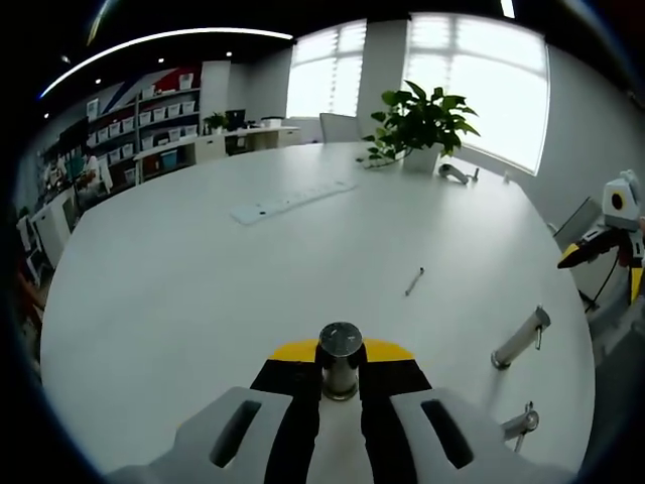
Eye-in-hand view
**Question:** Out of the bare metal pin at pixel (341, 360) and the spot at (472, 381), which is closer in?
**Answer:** the bare metal pin at pixel (341, 360)

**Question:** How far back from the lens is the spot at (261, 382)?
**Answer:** ~0.066 metres

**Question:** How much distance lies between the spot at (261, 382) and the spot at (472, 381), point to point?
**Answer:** ~0.165 metres

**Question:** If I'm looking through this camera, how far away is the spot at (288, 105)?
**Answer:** ~3.491 metres

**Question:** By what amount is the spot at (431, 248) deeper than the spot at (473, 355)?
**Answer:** ~0.141 metres

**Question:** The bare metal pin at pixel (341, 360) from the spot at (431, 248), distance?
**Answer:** ~0.245 metres

